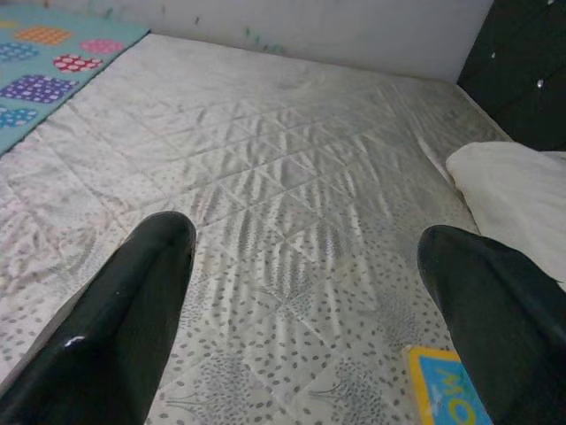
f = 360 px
**Quick one: depth of the surface at column 131, row 183?**
65.5 cm

**How far back is the surface at column 482, row 19 relative to the surface at column 323, row 121, as seen by the camera?**
31.3 cm

**Is the surface at column 240, row 405 nearer to the point the photo was taken from than the surface at column 67, row 216? Write 1 for yes and 0 for no.**
1

**How far from the surface at column 240, row 405 is the surface at column 323, row 121?**
75.5 cm

